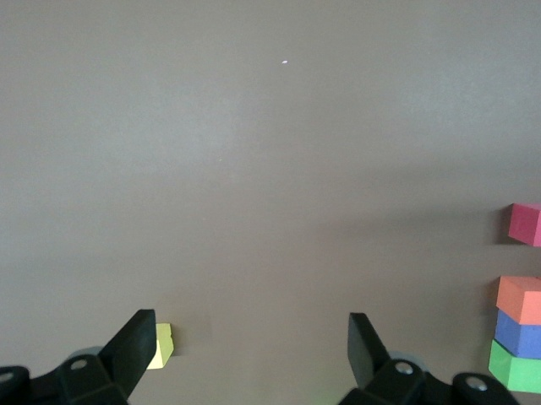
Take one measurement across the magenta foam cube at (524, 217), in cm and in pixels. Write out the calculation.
True size ~ 6.3 cm
Edge pixels: (524, 204), (524, 242)
Apparent size = 242 - 204 = 38 px
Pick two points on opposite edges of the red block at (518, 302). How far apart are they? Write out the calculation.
True size ~ 7.9 cm
Edge pixels: (518, 277), (518, 322)
Apparent size = 322 - 277 = 45 px
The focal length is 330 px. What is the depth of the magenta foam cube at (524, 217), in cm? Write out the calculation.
Distance = focal length * true size / apparent size = 330 * 6.3 / 38 = 54.7 cm
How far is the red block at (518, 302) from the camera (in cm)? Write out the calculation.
Distance = focal length * true size / apparent size = 330 * 7.9 / 45 = 57.9 cm
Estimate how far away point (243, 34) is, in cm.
54.0
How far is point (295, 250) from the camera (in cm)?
60.1
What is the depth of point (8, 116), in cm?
58.6
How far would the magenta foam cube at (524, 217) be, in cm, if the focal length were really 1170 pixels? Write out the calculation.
Distance = focal length * true size / apparent size = 1170 * 6.3 / 38 = 194.0 cm
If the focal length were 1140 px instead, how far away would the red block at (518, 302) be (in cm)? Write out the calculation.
Distance = focal length * true size / apparent size = 1140 * 7.9 / 45 = 200.1 cm
